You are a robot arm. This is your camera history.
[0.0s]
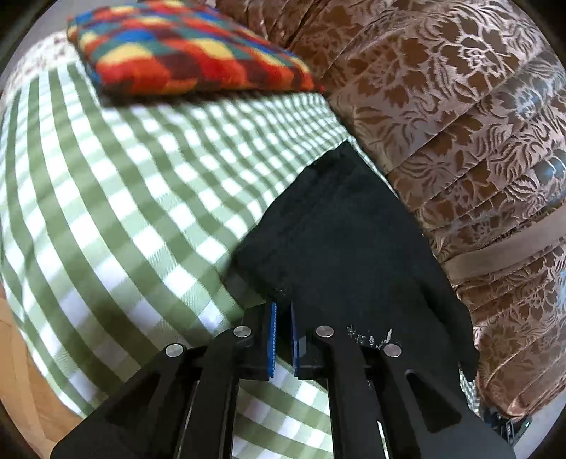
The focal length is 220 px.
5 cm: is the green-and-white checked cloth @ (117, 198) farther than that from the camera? Yes.
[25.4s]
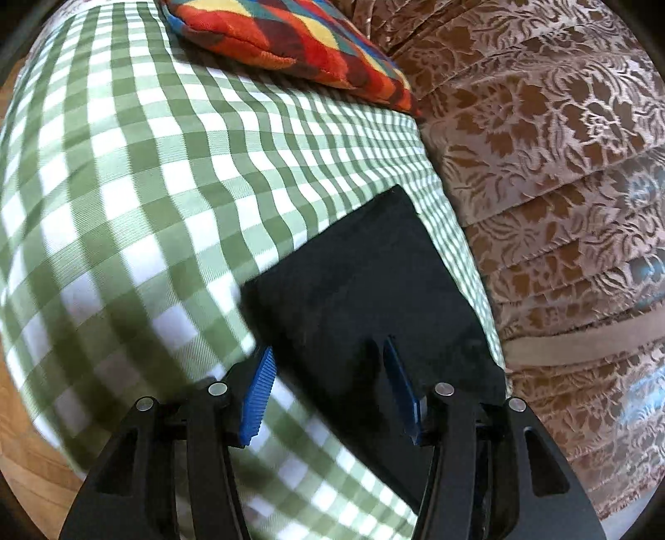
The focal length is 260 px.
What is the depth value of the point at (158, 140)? 8.3 cm.
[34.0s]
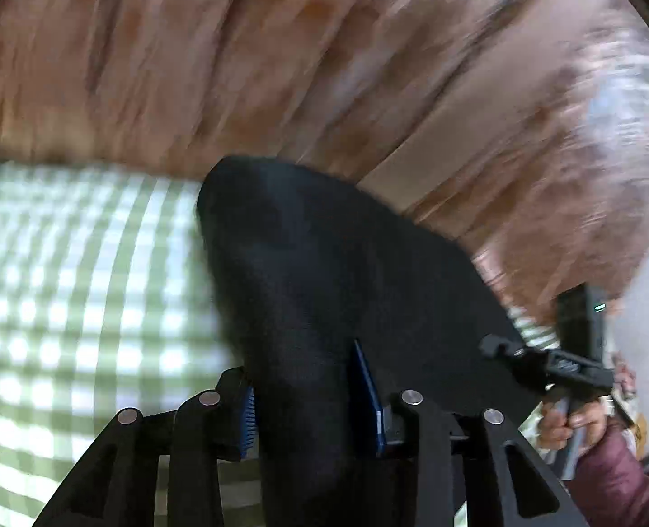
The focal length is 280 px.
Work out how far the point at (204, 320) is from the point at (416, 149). 28.6 cm.
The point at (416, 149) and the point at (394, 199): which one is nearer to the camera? The point at (416, 149).
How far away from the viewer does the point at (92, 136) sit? 19.1 cm.
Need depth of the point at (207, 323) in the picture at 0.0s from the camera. 10.7 cm.
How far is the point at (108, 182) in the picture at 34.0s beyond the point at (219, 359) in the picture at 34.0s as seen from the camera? 4.1 cm.
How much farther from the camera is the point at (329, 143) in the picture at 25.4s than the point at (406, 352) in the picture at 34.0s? 3.7 cm.
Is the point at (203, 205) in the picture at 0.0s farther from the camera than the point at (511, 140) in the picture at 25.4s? No.
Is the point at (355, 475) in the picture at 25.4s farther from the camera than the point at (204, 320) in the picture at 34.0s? No.
